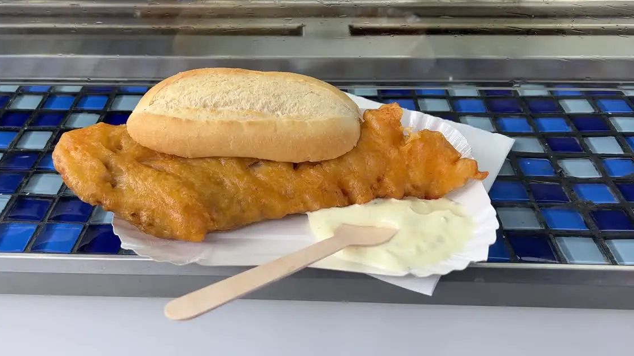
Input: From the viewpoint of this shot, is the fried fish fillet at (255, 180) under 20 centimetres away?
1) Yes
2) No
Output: 2
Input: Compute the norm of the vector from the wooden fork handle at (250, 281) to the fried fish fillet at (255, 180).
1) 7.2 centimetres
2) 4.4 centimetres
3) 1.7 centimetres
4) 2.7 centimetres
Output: 1
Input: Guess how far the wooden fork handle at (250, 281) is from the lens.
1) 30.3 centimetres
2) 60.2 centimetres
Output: 1
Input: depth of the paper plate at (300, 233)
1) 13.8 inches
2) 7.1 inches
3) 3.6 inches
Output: 1
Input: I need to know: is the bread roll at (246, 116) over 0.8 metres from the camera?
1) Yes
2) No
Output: 2
